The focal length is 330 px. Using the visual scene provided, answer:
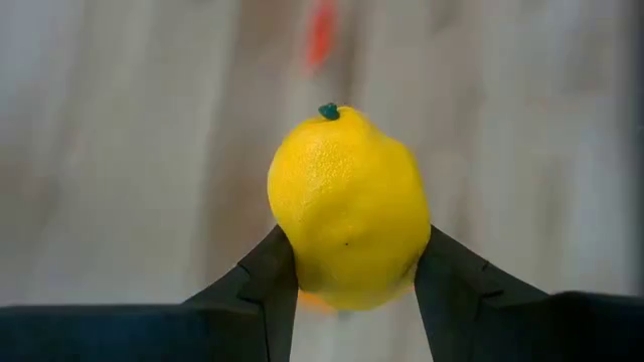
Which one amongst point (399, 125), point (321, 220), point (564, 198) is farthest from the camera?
point (564, 198)

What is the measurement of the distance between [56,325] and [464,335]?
71 mm

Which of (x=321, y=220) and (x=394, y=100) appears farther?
(x=394, y=100)

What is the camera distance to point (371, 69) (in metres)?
0.226

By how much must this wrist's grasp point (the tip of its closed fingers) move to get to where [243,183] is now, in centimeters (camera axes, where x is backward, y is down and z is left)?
(-7.8, -1.9, 5.7)

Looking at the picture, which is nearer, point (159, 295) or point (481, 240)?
point (159, 295)

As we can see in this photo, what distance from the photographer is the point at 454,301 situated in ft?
0.242

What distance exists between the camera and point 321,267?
0.088 meters

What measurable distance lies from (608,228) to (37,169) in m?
0.431

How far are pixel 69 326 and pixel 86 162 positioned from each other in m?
0.159

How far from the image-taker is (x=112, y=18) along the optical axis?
6.73 inches

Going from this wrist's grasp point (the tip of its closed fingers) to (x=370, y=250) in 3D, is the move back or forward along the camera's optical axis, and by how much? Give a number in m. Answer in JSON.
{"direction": "back", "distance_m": 0.023}

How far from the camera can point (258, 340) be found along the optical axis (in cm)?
6.4

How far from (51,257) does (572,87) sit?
41.0 centimetres

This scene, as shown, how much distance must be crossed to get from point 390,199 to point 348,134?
0.020m

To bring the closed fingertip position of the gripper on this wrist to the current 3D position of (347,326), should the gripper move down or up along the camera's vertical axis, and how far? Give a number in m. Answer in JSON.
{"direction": "down", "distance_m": 0.070}

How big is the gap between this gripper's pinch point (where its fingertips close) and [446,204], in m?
0.151

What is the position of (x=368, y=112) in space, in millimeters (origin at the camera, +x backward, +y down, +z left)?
(-222, -49, -30)

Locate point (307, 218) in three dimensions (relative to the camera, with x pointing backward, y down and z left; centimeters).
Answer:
(-8.5, 0.9, 0.4)

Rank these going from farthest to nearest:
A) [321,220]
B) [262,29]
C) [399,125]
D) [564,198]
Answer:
[564,198] → [399,125] → [262,29] → [321,220]

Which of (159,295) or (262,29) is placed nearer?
(159,295)

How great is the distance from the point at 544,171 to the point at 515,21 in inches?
5.27

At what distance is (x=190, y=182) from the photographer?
0.177 metres

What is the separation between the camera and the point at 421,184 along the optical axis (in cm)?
9.4

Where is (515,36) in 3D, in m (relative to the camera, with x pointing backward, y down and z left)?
(-0.281, -0.128, -0.167)

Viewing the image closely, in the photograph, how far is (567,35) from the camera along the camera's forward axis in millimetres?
307

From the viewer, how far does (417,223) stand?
0.089m
